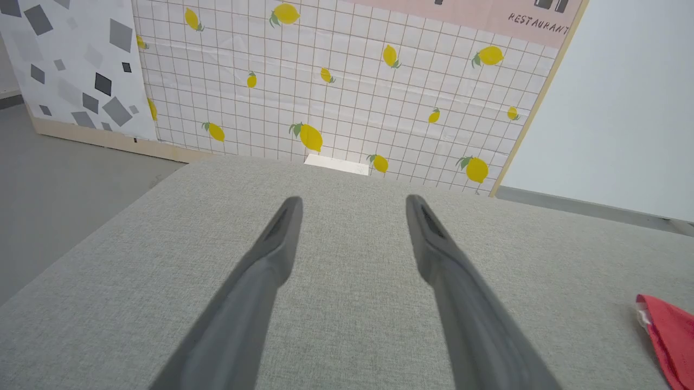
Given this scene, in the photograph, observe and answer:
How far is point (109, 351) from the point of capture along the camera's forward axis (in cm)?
16.0

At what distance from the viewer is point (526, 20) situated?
0.64 m

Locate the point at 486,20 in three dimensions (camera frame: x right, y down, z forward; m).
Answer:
(0.354, -0.412, 0.654)

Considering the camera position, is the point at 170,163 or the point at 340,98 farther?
the point at 170,163

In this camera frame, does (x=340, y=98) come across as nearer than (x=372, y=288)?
No

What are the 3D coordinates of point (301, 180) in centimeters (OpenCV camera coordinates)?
(-6.0, -0.8, 36.5)

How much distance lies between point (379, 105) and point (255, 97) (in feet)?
1.22

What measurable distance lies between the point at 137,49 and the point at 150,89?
11.6 centimetres

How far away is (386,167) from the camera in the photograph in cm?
88.0

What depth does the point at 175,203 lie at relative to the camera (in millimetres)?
294

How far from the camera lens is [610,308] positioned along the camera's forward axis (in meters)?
0.24

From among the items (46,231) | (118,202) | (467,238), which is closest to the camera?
(467,238)

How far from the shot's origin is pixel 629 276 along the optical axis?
0.972 feet

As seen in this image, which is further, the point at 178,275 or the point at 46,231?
the point at 46,231

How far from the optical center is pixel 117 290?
0.20 m

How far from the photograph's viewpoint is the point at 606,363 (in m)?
0.20

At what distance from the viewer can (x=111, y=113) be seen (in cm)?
86.4

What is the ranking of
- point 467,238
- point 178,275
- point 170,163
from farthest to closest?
point 170,163 → point 467,238 → point 178,275

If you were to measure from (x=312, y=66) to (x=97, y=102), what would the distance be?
28.60 inches

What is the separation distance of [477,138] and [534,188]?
43.0cm

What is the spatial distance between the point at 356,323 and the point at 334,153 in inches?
27.90

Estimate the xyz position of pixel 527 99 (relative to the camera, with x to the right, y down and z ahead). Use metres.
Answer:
(0.509, -0.240, 0.731)

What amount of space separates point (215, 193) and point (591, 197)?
1.35m
